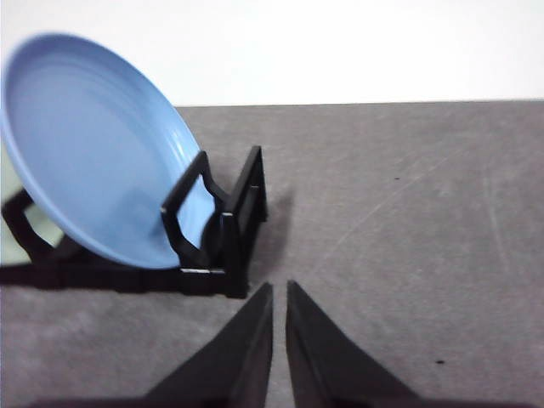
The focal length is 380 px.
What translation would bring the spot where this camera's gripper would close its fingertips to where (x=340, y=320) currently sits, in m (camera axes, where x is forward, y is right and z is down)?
(0.149, 0.043, 0.054)

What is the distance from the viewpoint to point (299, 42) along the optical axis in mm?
654

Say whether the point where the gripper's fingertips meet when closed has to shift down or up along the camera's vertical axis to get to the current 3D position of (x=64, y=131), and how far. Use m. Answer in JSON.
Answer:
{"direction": "up", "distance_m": 0.083}

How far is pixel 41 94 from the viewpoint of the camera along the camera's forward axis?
27.4cm

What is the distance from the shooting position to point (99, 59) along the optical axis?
0.33 m

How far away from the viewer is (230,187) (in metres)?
0.45

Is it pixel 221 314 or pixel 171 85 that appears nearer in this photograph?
pixel 221 314

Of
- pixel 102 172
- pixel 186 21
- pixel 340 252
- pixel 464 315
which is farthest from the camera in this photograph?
pixel 186 21

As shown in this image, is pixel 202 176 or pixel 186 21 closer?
pixel 202 176

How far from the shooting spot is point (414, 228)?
1.180 ft

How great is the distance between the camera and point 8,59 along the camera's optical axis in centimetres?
24.0

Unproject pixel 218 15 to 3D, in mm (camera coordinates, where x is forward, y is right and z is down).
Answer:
(651, -101, -317)

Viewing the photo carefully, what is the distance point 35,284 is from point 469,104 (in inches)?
25.90

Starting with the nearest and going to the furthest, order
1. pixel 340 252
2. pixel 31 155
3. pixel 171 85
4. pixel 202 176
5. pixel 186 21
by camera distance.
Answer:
pixel 31 155 < pixel 340 252 < pixel 202 176 < pixel 186 21 < pixel 171 85

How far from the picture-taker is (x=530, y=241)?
0.33 metres

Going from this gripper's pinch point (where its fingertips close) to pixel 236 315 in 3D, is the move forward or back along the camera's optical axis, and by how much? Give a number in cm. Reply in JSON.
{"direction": "back", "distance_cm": 2.6}

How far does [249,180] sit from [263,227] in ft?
0.25

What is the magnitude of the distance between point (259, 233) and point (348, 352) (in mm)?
294

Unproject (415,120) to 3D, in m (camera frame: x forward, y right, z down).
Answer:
(0.602, 0.213, -0.129)

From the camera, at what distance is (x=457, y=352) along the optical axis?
0.24 m

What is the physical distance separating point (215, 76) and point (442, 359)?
2.003 ft

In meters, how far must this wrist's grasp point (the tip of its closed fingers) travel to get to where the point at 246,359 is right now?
0.05

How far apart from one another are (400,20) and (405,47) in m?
0.04

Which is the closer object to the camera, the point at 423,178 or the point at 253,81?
the point at 423,178

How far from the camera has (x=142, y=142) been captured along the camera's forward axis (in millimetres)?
364

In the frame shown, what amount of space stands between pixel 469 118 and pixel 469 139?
86mm

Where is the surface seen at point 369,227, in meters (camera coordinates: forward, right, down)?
(0.366, 0.086, 0.024)
